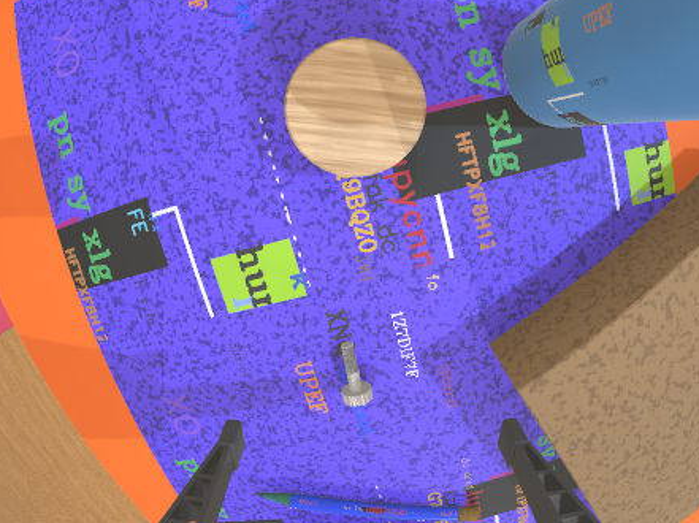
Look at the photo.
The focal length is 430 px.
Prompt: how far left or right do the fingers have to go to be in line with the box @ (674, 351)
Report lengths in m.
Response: Right: 0.134m

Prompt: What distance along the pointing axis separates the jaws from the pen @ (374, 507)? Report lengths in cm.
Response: ~5.2cm

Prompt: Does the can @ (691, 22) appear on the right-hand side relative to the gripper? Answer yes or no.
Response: Yes

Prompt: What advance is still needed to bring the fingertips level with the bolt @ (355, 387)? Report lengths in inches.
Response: ~2.0in

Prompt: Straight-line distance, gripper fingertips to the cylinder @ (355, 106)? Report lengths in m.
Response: ~0.119m

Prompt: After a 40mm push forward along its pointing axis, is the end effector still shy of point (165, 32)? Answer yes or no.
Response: Yes

